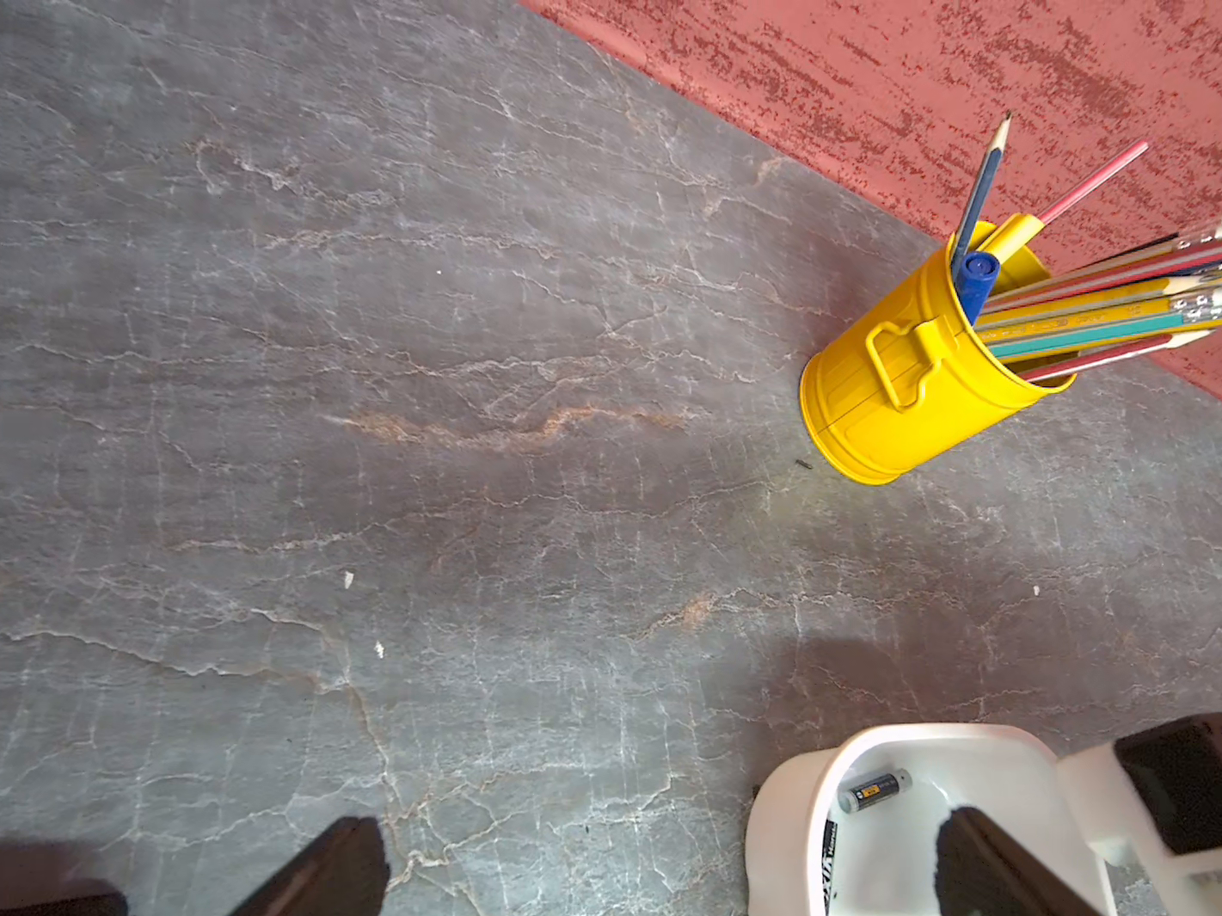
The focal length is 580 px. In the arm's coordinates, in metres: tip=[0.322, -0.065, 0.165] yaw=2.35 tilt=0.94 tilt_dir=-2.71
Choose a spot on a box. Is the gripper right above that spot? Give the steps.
Box: at (785, 805)
Spot straight below the gripper: (491, 800)
Offset right in the picture ≈ 0.108 m
Offset up in the picture ≈ -0.003 m
Picture right, in the arm's axes = (cos(yaw), sin(yaw)) = (cos(2.35), sin(2.35)) = (-0.703, 0.711)
Picture up, in the arm's axes = (-sin(yaw), cos(yaw)) = (-0.711, -0.703)
Move = offset right · picture right + offset up · picture up = 0.108 · (-0.703, 0.711) + (-0.003) · (-0.711, -0.703) = (-0.074, 0.079) m
Goal = tip + move = (0.322, -0.065) + (-0.074, 0.079) = (0.248, 0.014) m
Distance to move = √((-0.074)² + 0.079²) = 0.108 m
Lined up (within 0.02 m)? 0.108 ≥ 0.02, so no
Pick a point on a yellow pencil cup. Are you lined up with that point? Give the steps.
Yellow pencil cup: at (910, 384)
Spot straight below the gripper: (491, 800)
Offset right in the picture ≈ 0.175 m
Offset up in the picture ≈ 0.177 m
Picture right, in the arm's axes = (cos(yaw), sin(yaw)) = (cos(2.35), sin(2.35)) = (-0.703, 0.711)
Picture up, in the arm's axes = (-sin(yaw), cos(yaw)) = (-0.711, -0.703)
Move = offset right · picture right + offset up · picture up = 0.175 · (-0.703, 0.711) + 0.177 · (-0.711, -0.703) = (-0.249, 0.000) m
Goal = tip + move = (0.322, -0.065) + (-0.249, 0.000) = (0.073, -0.065) m
Distance to move = √((-0.249)² + 0.000²) = 0.249 m
Lined up (within 0.02 m)? 0.249 ≥ 0.02, so no
